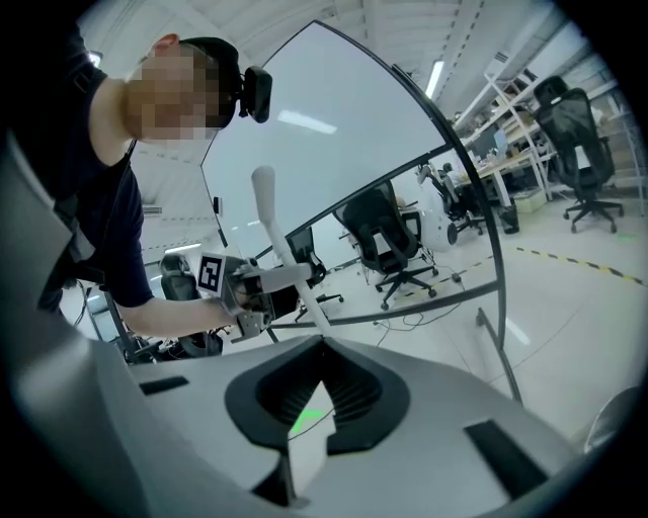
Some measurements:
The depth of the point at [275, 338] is 3 feet.
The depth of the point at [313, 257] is 6 feet.
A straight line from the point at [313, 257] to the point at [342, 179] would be 4 feet long.
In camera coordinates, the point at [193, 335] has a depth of 3 feet.
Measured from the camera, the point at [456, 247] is 5 feet away.
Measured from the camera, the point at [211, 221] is 13 feet away.
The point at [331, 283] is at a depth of 9 feet.
